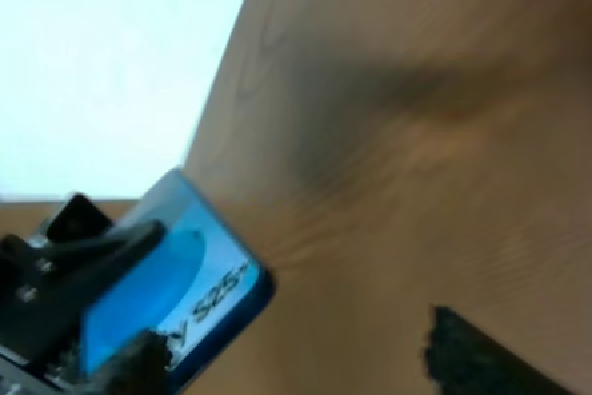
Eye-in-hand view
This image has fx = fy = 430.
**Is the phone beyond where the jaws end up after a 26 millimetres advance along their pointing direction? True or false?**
True

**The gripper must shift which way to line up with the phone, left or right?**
left

